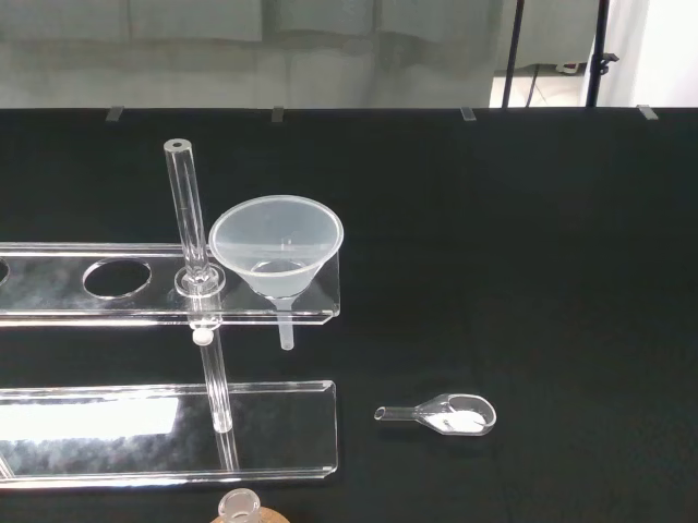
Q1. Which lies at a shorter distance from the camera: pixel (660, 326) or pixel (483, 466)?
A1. Pixel (483, 466) sits closer.

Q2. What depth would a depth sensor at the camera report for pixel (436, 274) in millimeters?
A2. 748 mm, roughly.

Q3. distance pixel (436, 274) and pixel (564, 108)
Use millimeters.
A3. Straight line: 471 mm.

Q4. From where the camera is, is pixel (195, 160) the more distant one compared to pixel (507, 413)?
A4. yes

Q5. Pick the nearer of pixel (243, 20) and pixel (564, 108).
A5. Pixel (564, 108) sits closer.

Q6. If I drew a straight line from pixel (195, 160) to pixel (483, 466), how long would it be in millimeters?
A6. I'd say 575 mm.

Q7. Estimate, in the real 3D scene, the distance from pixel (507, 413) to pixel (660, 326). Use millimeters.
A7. Best guess: 212 mm.

